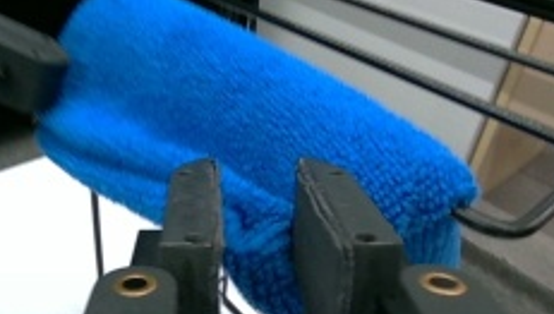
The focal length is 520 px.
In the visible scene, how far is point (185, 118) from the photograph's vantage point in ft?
0.521

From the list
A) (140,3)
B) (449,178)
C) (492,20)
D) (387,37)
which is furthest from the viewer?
(387,37)

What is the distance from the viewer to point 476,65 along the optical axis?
1.368 m

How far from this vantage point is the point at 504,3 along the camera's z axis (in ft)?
3.216

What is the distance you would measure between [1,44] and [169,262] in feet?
0.422

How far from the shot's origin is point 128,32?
17.5 centimetres

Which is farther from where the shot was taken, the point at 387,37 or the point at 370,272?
the point at 387,37

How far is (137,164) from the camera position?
0.155 m

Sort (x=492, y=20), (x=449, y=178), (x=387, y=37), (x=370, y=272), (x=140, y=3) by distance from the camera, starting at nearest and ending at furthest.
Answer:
(x=370, y=272) → (x=449, y=178) → (x=140, y=3) → (x=492, y=20) → (x=387, y=37)

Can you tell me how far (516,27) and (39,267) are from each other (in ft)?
3.921

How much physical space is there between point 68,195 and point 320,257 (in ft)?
1.544

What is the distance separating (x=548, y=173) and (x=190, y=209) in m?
1.937

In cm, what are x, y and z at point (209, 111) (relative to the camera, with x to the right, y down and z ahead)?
(-2.1, -1.4, 15.7)

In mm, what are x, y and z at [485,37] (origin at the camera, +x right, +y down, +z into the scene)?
(494, -288, 1329)

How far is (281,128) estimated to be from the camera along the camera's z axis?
14.8 centimetres

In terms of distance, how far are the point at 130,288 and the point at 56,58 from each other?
0.428ft

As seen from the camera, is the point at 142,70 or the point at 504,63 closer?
the point at 142,70

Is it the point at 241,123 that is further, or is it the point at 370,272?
the point at 241,123

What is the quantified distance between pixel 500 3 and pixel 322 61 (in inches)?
28.80

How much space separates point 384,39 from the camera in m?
1.519

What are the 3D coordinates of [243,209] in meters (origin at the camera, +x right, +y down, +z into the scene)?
(-0.009, 0.014, 0.135)

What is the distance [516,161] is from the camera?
68.28 inches

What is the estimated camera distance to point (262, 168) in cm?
14.6
